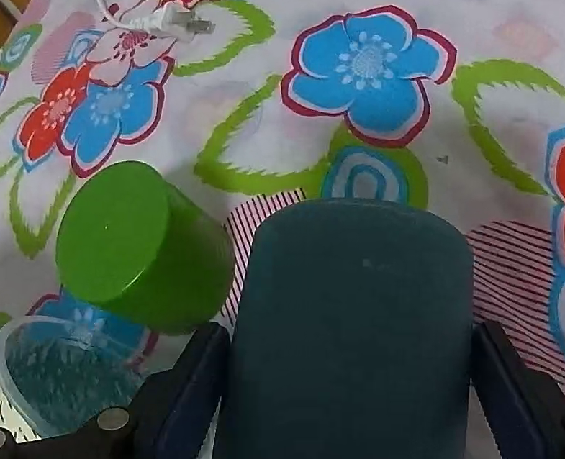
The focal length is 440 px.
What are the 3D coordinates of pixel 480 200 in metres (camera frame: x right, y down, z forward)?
(0.071, -0.010, 0.149)

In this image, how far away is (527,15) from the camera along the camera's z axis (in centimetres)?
17.2

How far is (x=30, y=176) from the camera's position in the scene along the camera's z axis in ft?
0.74

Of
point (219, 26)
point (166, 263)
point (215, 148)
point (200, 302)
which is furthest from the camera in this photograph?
point (219, 26)

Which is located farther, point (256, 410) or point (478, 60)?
point (478, 60)

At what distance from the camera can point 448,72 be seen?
0.17m

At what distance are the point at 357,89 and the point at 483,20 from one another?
7.3cm

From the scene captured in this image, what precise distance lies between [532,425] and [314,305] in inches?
2.10

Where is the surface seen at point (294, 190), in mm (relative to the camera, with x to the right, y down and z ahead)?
(4, -15, 172)

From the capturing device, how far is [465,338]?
100 mm

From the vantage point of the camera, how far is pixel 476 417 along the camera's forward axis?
0.405ft

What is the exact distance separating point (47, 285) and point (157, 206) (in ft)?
0.35

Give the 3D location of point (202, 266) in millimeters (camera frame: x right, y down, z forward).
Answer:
(-27, 12, 148)

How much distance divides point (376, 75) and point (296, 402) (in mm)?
144

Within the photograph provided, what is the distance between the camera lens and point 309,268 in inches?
4.06

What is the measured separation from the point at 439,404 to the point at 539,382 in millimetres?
23

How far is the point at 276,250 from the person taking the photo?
0.364ft

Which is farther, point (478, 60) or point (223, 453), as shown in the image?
point (478, 60)

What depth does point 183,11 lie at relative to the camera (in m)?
0.21

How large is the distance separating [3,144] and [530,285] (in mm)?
304

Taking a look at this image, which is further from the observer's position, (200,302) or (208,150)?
(208,150)

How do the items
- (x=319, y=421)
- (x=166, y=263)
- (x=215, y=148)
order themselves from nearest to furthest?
(x=319, y=421)
(x=166, y=263)
(x=215, y=148)

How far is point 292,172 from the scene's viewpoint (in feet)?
0.57
